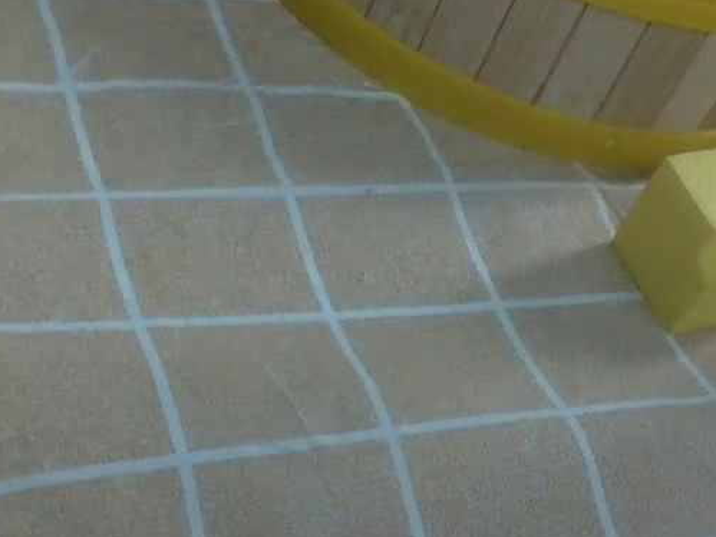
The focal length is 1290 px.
### Range to pixel 604,267 in m?
0.357 metres

### For this image, determine the depth of pixel 415,206. (Unit: m)
0.348 metres

### Estimate the distance from the camera to pixel 104,218. (Unit: m)
0.310 metres

### Which is at a greater distance from the camera, pixel 517,293 or pixel 256,418?
pixel 517,293

### If I drew a straight line from pixel 604,267 to pixel 289,358, how long would it be in m?
0.103 metres

### Quick sanity check: pixel 289,358 more than 0.2 metres out from the camera? Reply YES or NO.
YES

### how far pixel 383,493 from pixel 104,218
(Unit: m)
0.094 metres

